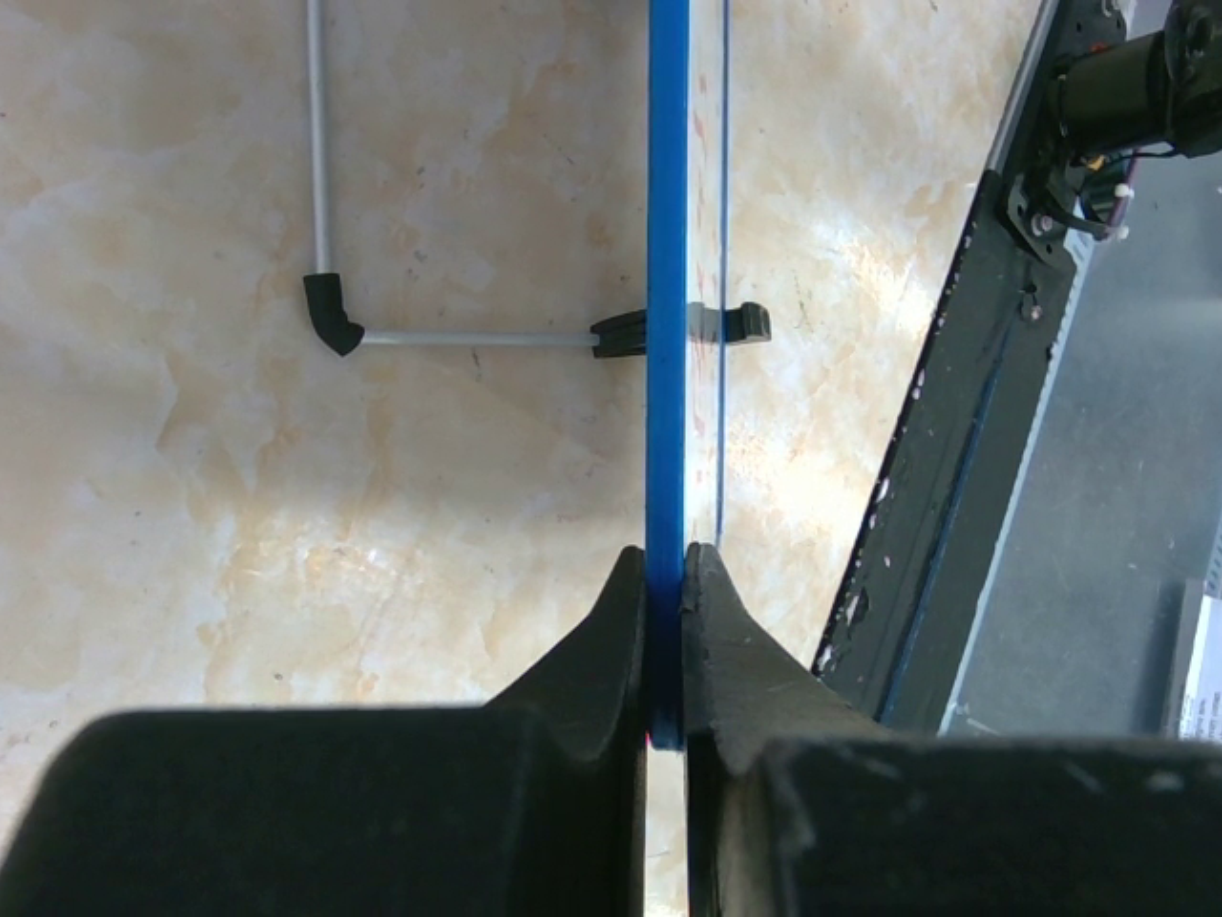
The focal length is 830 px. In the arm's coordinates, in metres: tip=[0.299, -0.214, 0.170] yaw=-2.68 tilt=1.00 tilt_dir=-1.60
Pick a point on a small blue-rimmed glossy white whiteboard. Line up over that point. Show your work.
Small blue-rimmed glossy white whiteboard: pixel (667, 287)
Spot straight below the gripper: (392, 504)
Error right in the picture ≈ -0.014 m (measured parallel to the ground, though from here the point appears right of the landing spot)
Error up in the picture ≈ 0.046 m
Picture right, in the arm's axes = (cos(yaw), sin(yaw)) = (cos(-2.68), sin(-2.68)) = (-0.895, -0.445)
Picture up, in the arm's axes = (-sin(yaw), cos(yaw)) = (0.445, -0.895)
Move = error right × picture right + error up × picture up = -0.014 × (-0.895, -0.445) + 0.046 × (0.445, -0.895) = (0.033, -0.035) m
Target = tip + move = (0.299, -0.214) + (0.033, -0.035) = (0.332, -0.249) m
Length of the move = √(0.033² + (-0.035)²) = 0.048 m
Lined up to begin with (within 0.02 m)? 0.048 ≥ 0.02, so no
